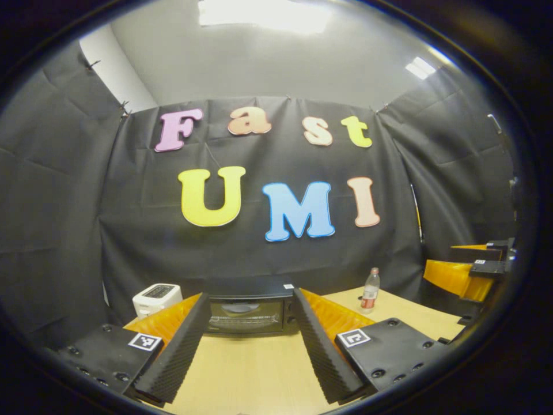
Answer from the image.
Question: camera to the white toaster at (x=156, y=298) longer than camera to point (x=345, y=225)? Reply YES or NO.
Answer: NO

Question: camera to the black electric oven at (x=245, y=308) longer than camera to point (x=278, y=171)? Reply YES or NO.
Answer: NO

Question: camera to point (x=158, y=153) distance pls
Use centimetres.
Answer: 88.5 cm

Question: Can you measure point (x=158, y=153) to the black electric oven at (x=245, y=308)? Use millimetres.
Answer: 1027 mm

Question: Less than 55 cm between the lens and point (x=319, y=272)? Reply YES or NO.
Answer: NO

